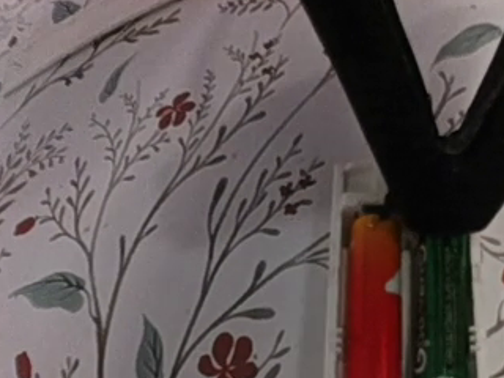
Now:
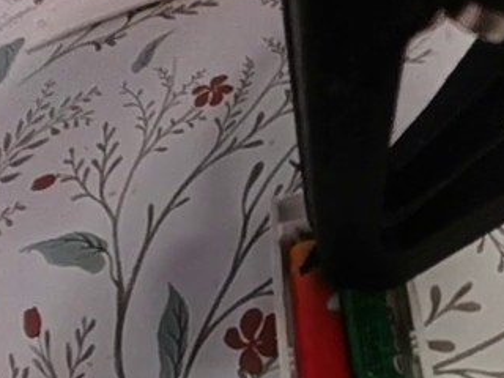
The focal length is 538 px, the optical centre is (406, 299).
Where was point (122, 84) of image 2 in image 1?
[90, 116]
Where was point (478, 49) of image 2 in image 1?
moved
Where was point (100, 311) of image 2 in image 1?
[82, 349]
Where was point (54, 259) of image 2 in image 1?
[38, 301]
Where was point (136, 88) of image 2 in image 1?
[103, 119]
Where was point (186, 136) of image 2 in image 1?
[152, 161]
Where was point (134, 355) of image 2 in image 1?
out of view
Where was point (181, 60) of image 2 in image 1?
[145, 83]
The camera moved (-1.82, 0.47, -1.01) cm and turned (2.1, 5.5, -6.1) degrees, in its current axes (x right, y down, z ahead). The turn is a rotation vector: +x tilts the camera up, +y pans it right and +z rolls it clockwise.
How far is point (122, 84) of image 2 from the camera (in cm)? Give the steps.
In image 1: (90, 116)
Lens distortion: too large to triangulate
Estimated depth: about 16.0 cm
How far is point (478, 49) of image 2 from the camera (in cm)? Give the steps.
In image 1: it moved, so can't triangulate
Estimated depth: about 9.2 cm
